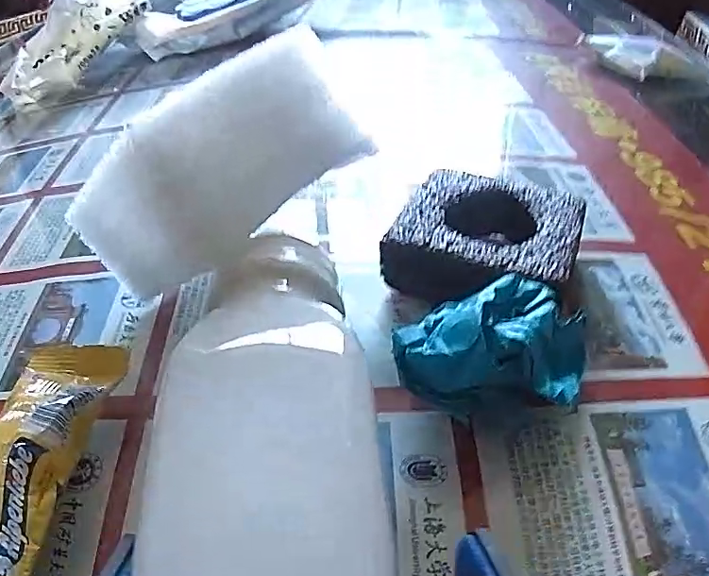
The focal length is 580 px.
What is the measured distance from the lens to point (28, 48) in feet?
1.50

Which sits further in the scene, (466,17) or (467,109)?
(466,17)

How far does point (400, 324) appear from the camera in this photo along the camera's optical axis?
209 mm

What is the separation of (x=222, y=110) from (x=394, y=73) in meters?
0.29

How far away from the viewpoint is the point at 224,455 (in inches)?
4.10

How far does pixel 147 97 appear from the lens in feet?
1.38

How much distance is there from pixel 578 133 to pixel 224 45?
0.34 metres

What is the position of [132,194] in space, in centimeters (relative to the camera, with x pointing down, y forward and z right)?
(-3.0, 16.4, -6.5)

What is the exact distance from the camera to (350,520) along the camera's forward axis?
9.4 cm

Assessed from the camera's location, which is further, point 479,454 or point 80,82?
point 80,82

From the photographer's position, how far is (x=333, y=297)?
0.16 meters

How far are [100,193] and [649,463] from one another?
19.5 cm

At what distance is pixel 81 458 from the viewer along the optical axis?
16.5 centimetres

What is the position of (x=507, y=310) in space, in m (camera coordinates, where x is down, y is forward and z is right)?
(0.005, 0.166, 0.045)

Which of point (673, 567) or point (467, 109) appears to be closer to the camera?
point (673, 567)

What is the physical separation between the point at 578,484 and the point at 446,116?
261mm

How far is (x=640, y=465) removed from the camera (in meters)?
0.16
